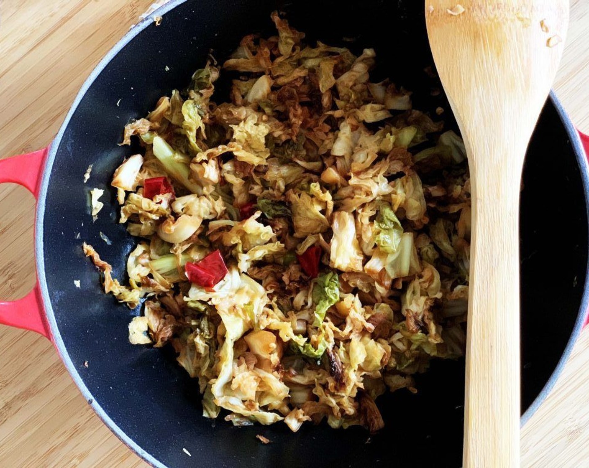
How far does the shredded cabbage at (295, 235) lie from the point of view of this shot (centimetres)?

The estimated depth of the shredded cabbage at (295, 235) from the camera is 49.6 centimetres.

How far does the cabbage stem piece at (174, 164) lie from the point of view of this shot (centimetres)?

The estimated depth of the cabbage stem piece at (174, 164) from the camera is 49.4 centimetres.

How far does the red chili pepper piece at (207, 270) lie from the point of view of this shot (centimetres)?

The estimated depth of the red chili pepper piece at (207, 270) from the camera is 48.6 centimetres.

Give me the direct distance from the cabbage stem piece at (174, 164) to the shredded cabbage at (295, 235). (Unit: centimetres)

The estimated distance from the shredded cabbage at (295, 235) to the cabbage stem piece at (174, 164) is 7.6 centimetres.

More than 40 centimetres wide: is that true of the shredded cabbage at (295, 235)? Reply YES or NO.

NO

